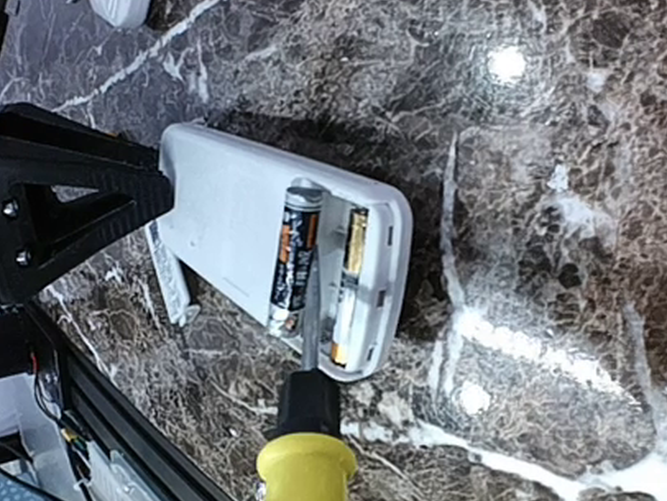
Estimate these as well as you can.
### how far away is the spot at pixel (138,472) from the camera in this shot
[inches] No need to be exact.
around 14 in

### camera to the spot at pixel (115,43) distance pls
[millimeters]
around 283 mm

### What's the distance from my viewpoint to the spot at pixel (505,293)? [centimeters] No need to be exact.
around 14 cm

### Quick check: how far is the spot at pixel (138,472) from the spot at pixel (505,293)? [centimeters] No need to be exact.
around 31 cm

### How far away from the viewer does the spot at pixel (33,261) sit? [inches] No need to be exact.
around 8 in

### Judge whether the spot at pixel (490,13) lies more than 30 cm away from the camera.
no

